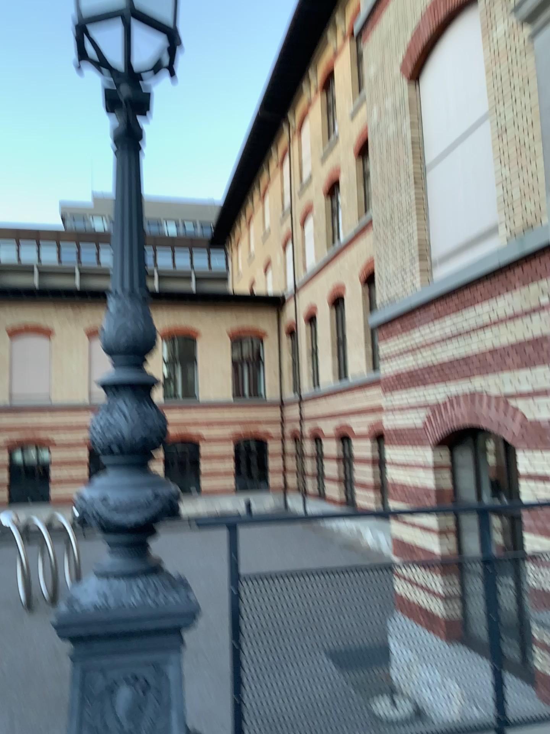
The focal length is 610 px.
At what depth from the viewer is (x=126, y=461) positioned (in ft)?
7.18

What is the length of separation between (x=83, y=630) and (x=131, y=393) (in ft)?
2.68

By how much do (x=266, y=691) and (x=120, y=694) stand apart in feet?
1.82

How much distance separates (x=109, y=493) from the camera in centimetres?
213

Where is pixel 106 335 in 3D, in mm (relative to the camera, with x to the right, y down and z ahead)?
(-652, -92, 2361)

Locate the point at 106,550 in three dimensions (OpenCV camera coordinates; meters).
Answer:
(-0.60, 0.68, 2.16)

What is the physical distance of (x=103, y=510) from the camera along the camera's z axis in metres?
2.12

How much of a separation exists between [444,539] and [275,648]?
825 mm

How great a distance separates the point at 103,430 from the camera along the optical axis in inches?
86.8

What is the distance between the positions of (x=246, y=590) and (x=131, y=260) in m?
1.34

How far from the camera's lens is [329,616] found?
2.38m

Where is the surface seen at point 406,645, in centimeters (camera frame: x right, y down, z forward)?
(54, 115, 245)

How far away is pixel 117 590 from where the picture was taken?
6.80ft

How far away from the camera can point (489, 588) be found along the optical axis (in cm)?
253

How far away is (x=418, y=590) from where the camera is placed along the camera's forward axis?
2510 millimetres

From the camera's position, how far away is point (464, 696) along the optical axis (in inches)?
95.7
